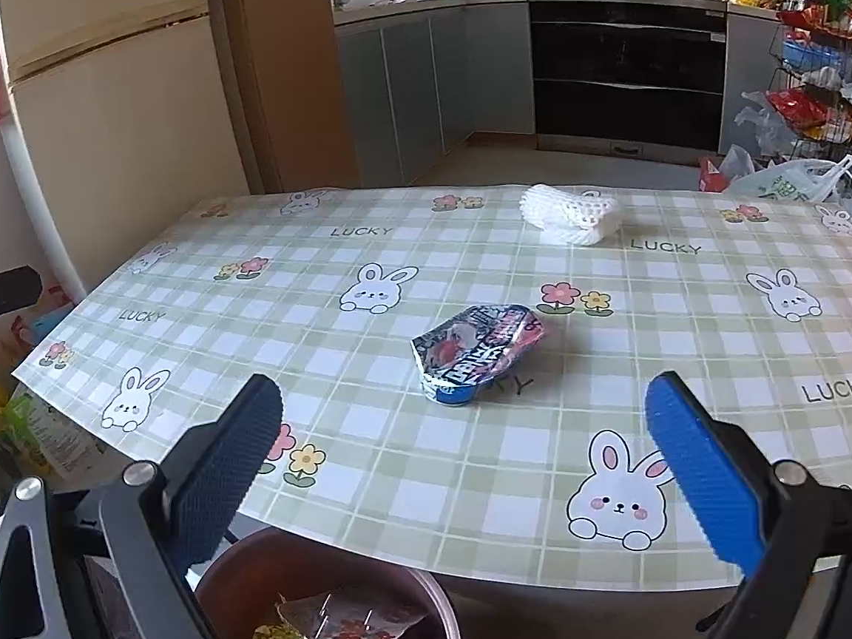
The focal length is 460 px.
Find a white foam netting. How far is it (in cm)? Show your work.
Pixel: (570, 215)
Edges: (520, 210), (621, 224)
Apparent size = sqrt((621 - 520)**2 + (224 - 210)**2) = 102 px
Physical size ~ 13.1 cm
Depth = focal length * physical size / apparent size = 460 * 13.1 / 102 = 59.1 cm
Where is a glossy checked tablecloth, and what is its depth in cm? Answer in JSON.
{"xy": [391, 444], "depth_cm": 33.2}
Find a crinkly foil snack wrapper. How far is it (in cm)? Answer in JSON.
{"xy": [478, 345], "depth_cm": 39.2}
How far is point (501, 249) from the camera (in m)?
0.56
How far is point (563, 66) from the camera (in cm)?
198.7
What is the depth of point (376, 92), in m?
1.48
